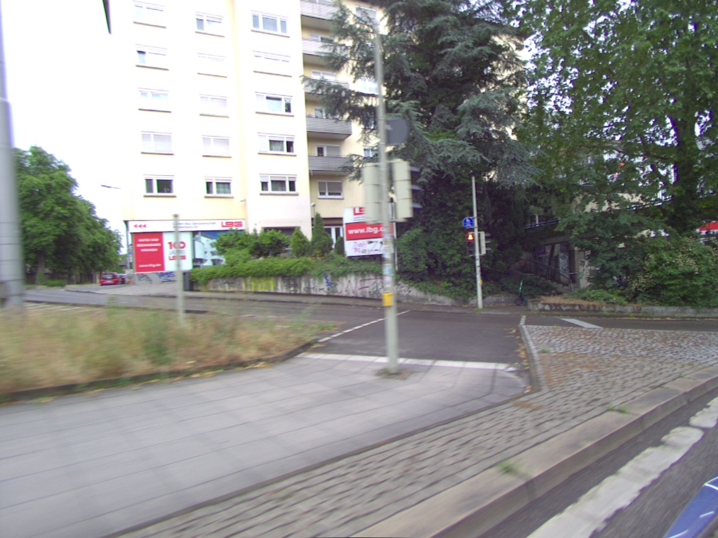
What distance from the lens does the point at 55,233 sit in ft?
194

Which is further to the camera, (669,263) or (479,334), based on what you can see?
(669,263)

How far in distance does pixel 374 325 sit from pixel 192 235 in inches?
877

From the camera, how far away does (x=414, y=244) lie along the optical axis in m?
19.2

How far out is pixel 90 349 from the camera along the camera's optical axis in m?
6.38

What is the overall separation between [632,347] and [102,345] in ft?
27.6

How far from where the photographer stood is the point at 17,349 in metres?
5.93

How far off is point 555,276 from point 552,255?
4.56ft

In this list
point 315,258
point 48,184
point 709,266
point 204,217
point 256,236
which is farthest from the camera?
point 48,184

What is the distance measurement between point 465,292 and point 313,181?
59.0ft

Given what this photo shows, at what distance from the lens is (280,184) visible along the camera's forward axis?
31533mm

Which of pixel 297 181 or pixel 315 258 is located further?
pixel 297 181

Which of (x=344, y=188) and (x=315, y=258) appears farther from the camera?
(x=344, y=188)

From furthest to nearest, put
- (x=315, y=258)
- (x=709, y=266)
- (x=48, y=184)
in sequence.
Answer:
(x=48, y=184), (x=315, y=258), (x=709, y=266)

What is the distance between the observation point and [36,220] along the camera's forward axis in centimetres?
5605

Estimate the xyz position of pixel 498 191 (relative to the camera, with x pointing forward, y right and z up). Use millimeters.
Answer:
(20911, 6574, 3527)

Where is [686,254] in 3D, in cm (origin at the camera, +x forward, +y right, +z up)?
(1665, 1228, 53)

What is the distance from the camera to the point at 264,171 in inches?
1211

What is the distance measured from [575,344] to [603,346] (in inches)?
17.7

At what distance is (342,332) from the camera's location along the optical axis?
33.8 feet

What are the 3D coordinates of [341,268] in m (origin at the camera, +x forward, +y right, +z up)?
(20.16, -0.78, 0.01)

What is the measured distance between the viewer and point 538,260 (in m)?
28.0

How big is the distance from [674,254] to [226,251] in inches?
817
